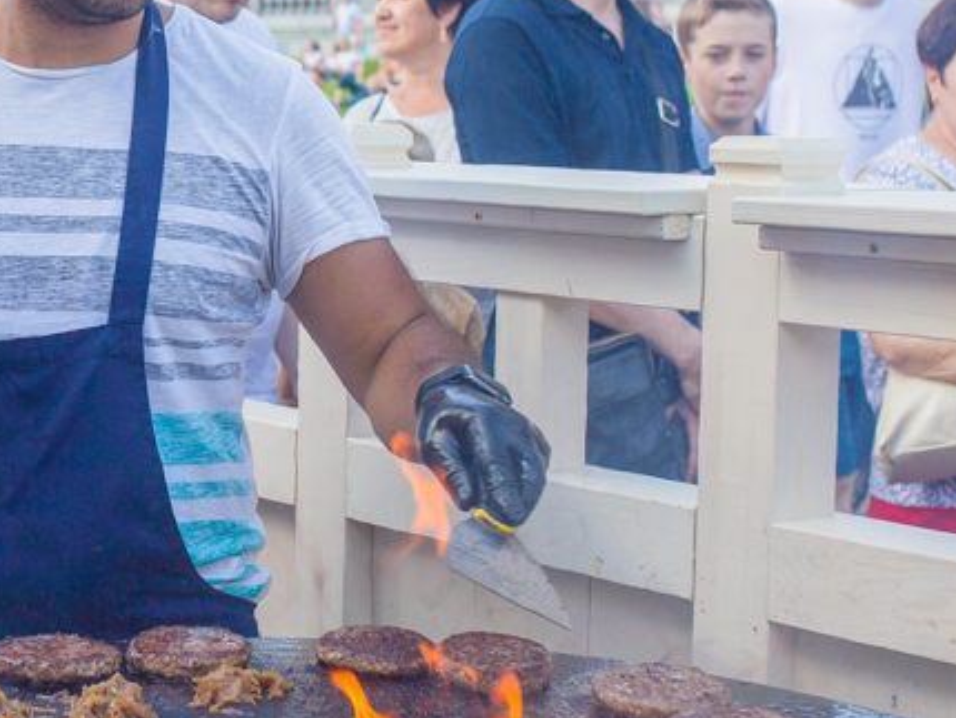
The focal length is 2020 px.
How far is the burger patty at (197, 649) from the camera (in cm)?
238.7
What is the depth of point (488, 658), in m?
2.354
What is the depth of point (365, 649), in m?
2.389
